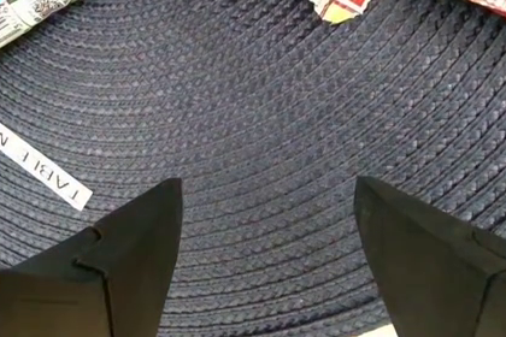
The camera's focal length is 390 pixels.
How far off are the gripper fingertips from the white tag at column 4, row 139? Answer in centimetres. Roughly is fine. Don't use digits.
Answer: Twelve centimetres.
